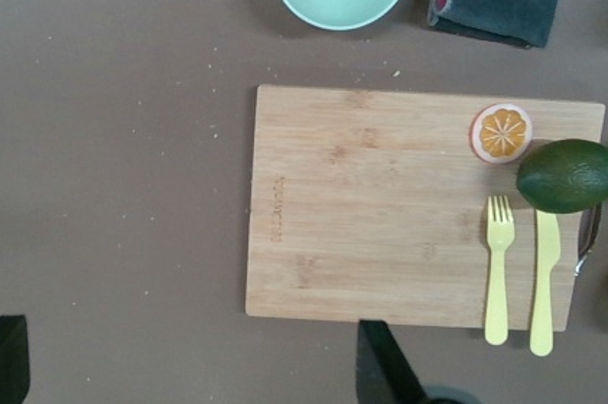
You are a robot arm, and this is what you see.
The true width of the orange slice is 56 millimetres.
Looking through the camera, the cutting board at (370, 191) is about 542 millimetres away.
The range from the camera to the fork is 535 millimetres.
